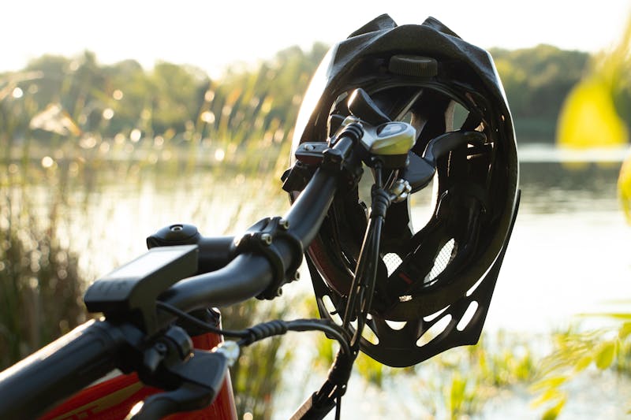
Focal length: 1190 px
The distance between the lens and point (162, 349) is 29.0 in.
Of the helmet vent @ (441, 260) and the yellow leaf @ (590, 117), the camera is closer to the yellow leaf.
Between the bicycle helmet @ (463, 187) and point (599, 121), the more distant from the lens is the bicycle helmet @ (463, 187).
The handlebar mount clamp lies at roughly 32.4 in from the camera.
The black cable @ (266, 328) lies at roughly 31.6 in from the camera.
